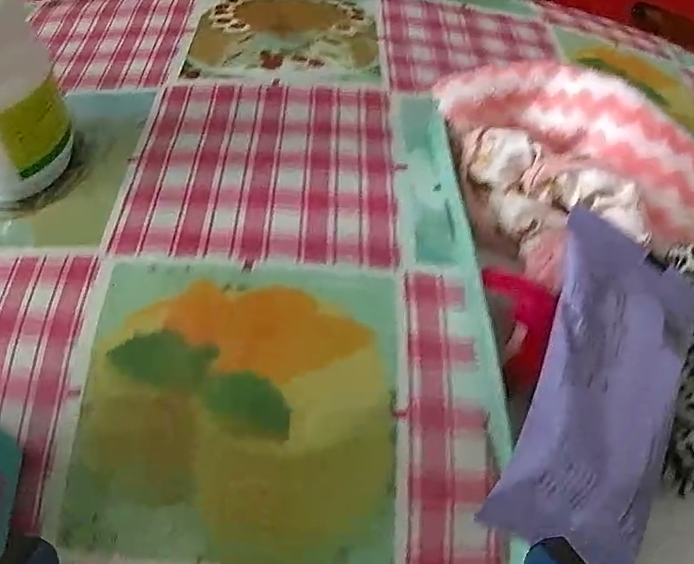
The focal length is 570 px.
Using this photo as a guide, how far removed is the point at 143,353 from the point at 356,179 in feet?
0.409

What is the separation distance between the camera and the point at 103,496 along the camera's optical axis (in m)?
0.168

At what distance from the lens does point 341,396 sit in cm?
19.7

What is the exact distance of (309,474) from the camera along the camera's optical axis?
18.0cm

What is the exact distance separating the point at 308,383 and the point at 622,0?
1.721 ft

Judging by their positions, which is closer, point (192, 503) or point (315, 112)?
point (192, 503)

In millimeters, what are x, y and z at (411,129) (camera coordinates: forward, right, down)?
(288, 34, -80)

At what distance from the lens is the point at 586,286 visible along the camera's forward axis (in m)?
0.161

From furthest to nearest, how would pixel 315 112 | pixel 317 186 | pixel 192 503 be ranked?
pixel 315 112 > pixel 317 186 > pixel 192 503

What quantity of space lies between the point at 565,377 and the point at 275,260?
0.126 metres

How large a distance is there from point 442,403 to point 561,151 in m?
0.126

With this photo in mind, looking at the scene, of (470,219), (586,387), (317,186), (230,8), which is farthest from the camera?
(230,8)

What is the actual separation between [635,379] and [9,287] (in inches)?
9.37

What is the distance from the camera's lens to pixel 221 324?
0.209 meters

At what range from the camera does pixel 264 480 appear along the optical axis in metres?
0.177

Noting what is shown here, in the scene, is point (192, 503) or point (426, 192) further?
point (426, 192)

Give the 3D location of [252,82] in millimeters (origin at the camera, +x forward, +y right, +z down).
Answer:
(302, -50, -113)

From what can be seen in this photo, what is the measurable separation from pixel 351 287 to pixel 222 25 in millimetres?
220

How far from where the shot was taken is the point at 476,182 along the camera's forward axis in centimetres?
23.2

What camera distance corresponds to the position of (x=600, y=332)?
6.26 inches

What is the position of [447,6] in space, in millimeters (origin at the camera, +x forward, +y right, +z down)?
(376, 76, -203)

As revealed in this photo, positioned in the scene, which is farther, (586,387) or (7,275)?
(7,275)

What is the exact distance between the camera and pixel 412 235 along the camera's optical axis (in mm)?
244
